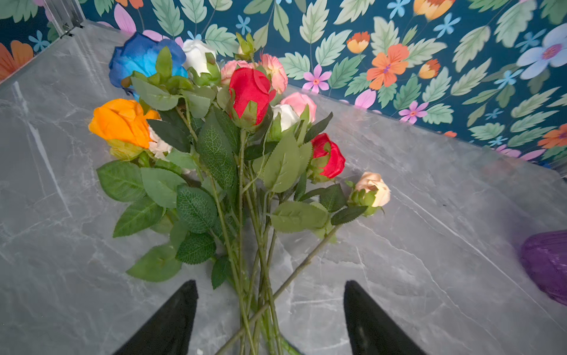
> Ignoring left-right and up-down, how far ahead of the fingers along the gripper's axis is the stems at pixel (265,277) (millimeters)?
Approx. 66 mm.
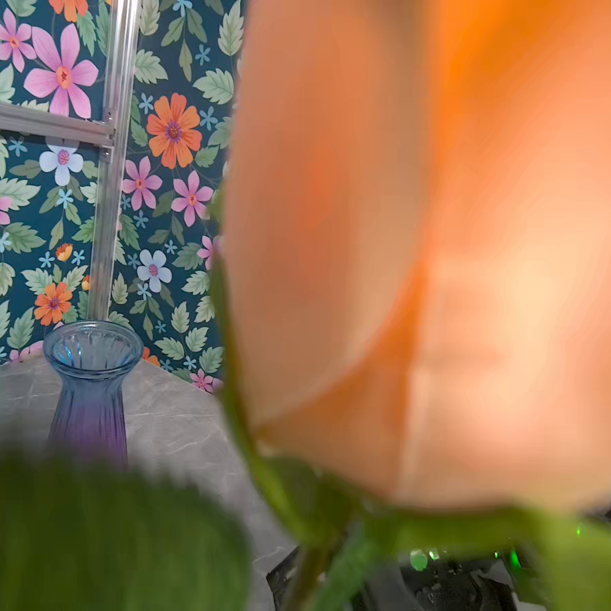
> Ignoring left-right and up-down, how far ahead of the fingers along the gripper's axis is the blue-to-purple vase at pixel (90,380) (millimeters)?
Approx. 219 mm.
